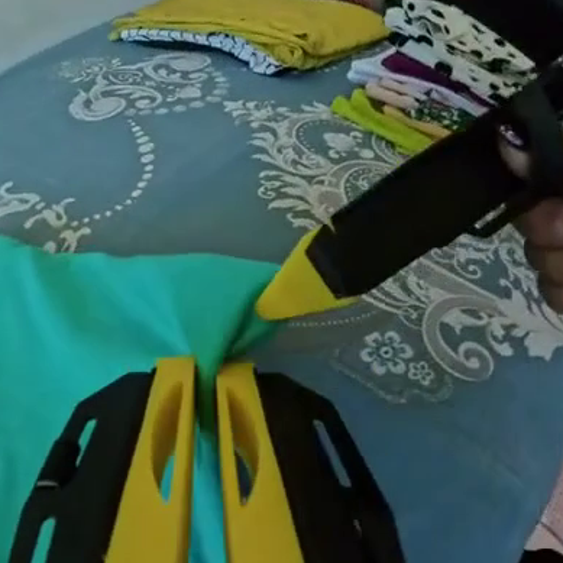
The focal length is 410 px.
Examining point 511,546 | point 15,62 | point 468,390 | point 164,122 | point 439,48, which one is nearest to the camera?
point 511,546

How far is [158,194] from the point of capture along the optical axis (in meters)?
0.436

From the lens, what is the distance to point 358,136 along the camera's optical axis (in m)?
0.526

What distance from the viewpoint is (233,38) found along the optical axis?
630mm

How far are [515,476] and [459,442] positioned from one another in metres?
0.059

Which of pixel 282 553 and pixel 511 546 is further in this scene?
pixel 511 546

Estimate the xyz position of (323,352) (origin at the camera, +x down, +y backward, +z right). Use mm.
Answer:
(56, -326, 35)

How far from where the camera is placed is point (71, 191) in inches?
17.28

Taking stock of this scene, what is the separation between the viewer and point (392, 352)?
0.331 m

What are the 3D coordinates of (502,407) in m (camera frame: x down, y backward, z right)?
(0.095, -0.309, 0.191)

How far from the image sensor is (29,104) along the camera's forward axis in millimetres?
577

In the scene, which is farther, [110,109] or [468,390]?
[110,109]

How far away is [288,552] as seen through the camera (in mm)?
62

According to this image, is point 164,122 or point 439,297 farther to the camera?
point 164,122

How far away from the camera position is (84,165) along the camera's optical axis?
1.541ft

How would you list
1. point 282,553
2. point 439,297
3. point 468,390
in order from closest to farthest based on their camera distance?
point 282,553, point 468,390, point 439,297

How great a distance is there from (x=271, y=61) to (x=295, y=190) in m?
0.296

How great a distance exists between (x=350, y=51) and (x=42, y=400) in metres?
0.724

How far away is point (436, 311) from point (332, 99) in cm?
37.6

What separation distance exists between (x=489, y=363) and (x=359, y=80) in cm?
41.6

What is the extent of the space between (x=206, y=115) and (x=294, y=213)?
230 mm

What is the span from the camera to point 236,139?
506 millimetres

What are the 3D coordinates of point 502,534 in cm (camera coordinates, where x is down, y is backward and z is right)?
(17.6, -24.5, 17.7)
